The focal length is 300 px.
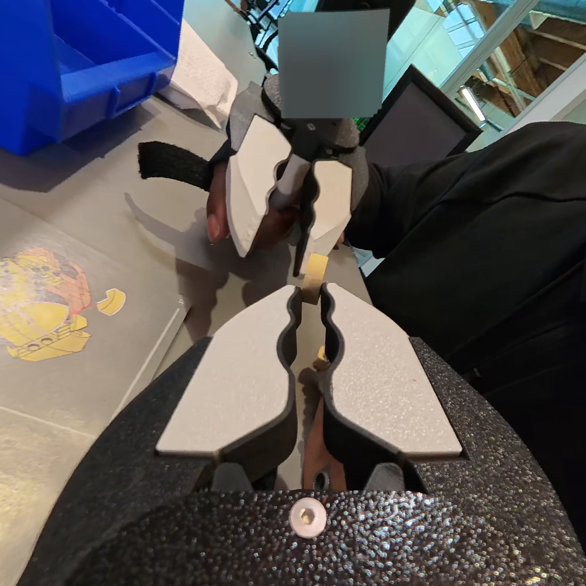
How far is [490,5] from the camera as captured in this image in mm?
3728

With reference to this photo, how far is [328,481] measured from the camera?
5.80 inches

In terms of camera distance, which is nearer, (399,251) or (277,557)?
(277,557)

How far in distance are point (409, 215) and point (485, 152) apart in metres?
0.11

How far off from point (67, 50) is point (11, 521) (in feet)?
1.22

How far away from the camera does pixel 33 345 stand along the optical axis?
0.13 meters

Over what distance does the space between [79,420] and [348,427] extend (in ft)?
0.38

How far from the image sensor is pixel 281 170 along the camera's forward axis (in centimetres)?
18.7

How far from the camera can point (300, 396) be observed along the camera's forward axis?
0.678ft

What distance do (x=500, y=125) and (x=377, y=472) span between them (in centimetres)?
593.6

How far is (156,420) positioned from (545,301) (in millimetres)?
296

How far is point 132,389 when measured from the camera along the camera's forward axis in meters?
0.14

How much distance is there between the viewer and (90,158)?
23.4 centimetres

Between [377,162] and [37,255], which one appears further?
[377,162]

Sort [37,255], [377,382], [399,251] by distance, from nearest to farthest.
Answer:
[377,382] → [37,255] → [399,251]

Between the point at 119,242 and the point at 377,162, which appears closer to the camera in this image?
the point at 119,242

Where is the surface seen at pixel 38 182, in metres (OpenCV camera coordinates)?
(-0.148, -0.064, 0.193)

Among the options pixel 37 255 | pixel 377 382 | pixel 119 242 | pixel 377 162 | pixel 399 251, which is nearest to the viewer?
pixel 377 382

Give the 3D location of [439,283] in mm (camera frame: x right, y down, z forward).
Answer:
(159, -9, 313)

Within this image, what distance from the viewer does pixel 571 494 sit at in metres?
0.18

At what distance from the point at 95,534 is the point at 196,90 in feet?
1.42

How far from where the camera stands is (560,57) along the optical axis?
367.0 centimetres

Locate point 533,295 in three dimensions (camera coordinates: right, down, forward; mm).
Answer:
(205, 2, 241)
